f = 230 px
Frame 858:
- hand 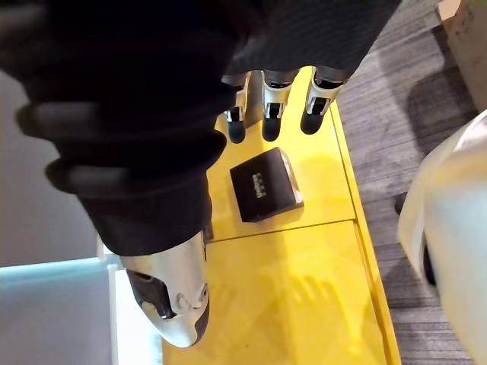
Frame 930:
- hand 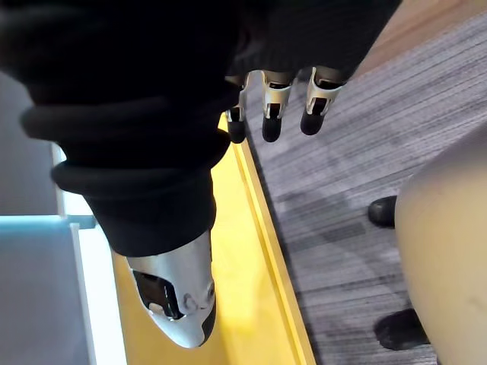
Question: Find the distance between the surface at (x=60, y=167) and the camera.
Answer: About 4.9 centimeters.

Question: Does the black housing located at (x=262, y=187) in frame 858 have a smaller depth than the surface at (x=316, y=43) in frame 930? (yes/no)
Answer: No.

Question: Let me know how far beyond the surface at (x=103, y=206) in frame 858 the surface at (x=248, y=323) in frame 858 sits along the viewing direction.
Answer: About 36.9 centimeters.

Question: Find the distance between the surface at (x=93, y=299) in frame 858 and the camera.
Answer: About 71.7 centimeters.

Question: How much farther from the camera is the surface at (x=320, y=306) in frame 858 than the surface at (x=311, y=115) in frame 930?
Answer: 21.0 centimeters.

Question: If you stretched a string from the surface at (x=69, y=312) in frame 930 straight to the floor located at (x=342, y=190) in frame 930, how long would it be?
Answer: About 95.3 centimeters.

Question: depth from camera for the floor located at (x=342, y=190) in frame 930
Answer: About 58.0 centimeters.

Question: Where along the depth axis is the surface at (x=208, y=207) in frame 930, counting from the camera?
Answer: About 6.3 centimeters.

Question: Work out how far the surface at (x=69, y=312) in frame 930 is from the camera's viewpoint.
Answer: About 77.8 centimeters.

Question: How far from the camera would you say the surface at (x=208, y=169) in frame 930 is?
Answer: About 5.9 centimeters.

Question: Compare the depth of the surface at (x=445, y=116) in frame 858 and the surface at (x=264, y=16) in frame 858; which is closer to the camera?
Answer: The surface at (x=264, y=16) in frame 858.

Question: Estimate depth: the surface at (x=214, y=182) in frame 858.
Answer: About 49.0 centimeters.

